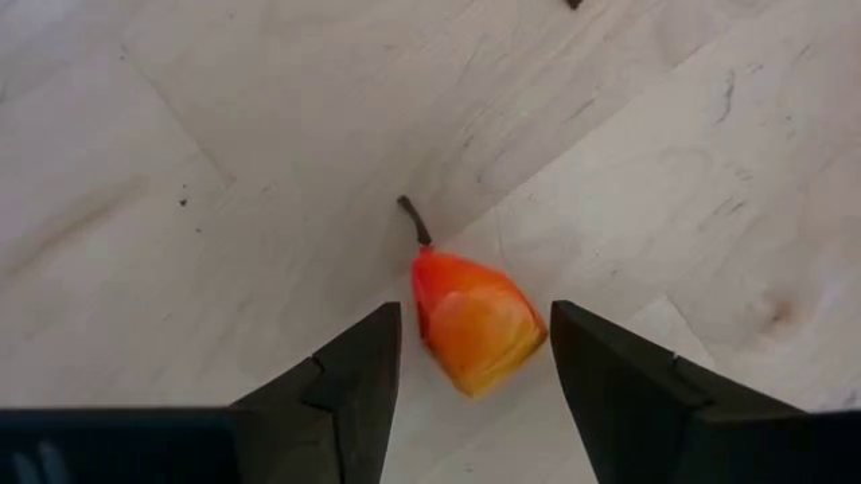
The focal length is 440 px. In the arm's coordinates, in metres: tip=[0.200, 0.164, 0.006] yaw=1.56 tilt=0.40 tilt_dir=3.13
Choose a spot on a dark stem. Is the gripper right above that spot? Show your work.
Dark stem: pixel (417, 223)
Going straight down, the gripper lands at: (474, 317)
Offset right in the picture ~ -0.014 m
Offset up in the picture ~ 0.025 m
Picture right, in the arm's axes = (cos(yaw), sin(yaw)) = (cos(1.56), sin(1.56)) = (0.011, 1.000)
Picture up, in the arm's axes = (-sin(yaw), cos(yaw)) = (-1.000, 0.011)
Move = offset right * picture right + offset up * picture up = -0.014 * (0.011, 1.000) + 0.025 * (-1.000, 0.011) = (-0.025, -0.014) m
New position = tip + move = (0.200, 0.164) + (-0.025, -0.014) = (0.175, 0.150) m
Length of the move = sqrt((-0.025)**2 + (-0.014)**2) = 0.029 m
Lined up (within 0.02 m)? 0.029 >= 0.02, so no
